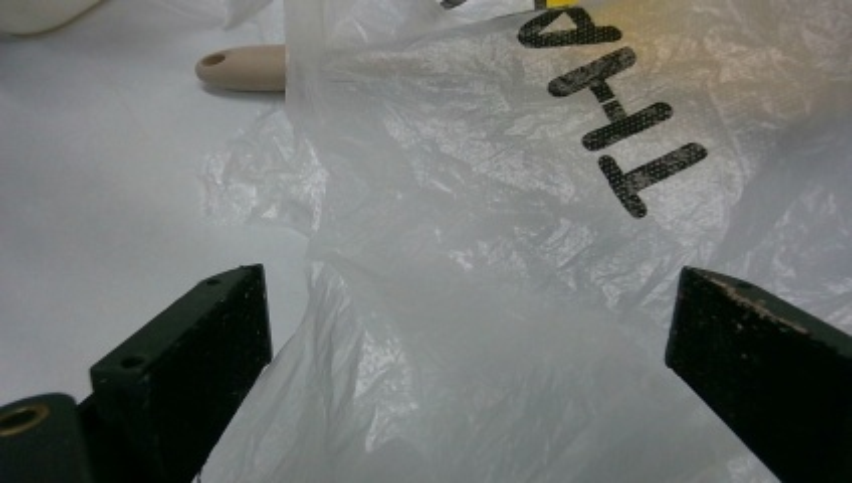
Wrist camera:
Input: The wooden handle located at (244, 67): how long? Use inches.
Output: 1.7 inches
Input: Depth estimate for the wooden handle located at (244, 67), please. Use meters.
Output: 0.209 meters
